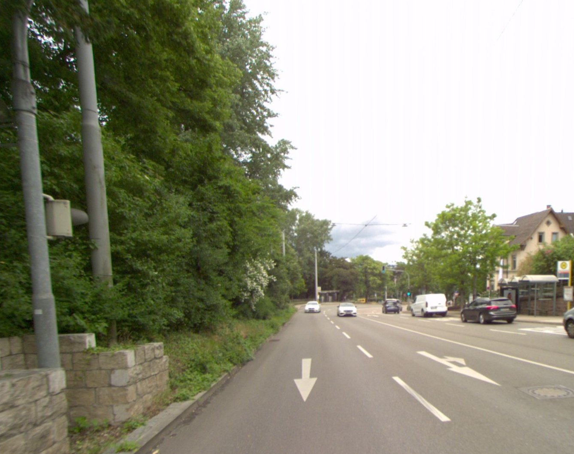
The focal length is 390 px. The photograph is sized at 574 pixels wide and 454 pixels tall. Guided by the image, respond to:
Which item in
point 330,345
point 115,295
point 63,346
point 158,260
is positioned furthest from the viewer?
point 330,345

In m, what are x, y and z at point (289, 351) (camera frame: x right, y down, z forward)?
(0.14, 4.36, 13.54)

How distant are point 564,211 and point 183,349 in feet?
198

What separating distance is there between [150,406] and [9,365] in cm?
176

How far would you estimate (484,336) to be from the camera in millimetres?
14475

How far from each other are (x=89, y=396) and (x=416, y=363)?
23.8 ft

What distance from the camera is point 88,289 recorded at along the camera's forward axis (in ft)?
22.6

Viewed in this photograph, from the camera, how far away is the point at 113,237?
8.33 metres

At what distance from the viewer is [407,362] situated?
9.61 metres

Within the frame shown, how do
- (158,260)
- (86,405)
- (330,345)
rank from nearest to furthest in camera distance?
1. (86,405)
2. (158,260)
3. (330,345)

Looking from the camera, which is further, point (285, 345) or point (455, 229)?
point (455, 229)

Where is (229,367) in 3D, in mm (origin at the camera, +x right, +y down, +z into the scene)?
(-1389, 3494, 9783)

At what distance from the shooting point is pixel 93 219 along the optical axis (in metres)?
7.12

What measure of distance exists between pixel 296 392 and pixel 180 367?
7.78 ft

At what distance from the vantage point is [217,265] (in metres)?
11.4

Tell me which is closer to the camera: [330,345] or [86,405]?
[86,405]

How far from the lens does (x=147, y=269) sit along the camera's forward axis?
350 inches

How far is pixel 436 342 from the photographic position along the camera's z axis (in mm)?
13592

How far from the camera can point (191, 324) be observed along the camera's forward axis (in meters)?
10.5

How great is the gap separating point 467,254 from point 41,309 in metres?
30.5

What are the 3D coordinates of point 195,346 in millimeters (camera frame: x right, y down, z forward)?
(-2184, 2949, 9901)

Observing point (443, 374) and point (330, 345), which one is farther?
point (330, 345)

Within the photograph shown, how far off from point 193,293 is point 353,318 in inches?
946
